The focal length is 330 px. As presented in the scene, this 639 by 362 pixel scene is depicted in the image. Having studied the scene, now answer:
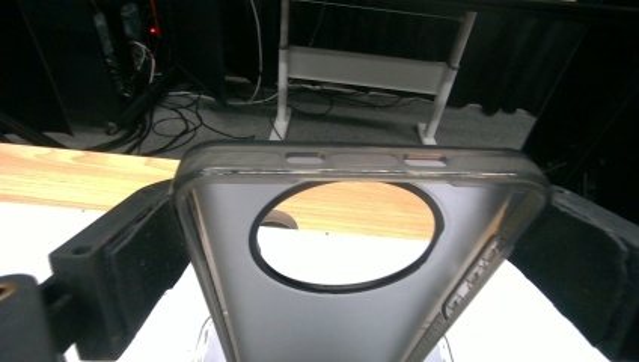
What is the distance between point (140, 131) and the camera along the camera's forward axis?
155.3 centimetres

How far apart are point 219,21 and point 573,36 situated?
1.79 m

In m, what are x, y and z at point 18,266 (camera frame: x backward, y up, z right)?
(-0.226, -0.059, -0.207)

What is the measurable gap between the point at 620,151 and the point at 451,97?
3.620ft

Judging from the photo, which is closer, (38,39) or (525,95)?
(38,39)

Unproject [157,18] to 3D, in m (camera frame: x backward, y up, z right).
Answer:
(-1.701, 0.847, -0.841)

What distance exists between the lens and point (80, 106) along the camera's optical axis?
1382 mm

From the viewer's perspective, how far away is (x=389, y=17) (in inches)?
57.12

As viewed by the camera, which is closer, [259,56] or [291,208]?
[291,208]

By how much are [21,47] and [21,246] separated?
1.26 metres

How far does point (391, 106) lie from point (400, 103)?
0.08 metres

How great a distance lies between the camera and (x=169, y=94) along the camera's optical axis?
1840 mm

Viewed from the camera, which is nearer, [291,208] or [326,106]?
[291,208]

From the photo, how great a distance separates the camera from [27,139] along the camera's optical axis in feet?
3.94

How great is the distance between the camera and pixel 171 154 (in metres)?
1.46

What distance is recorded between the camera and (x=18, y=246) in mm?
237

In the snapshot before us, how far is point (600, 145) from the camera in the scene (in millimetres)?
977

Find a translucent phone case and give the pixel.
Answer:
[353, 300]
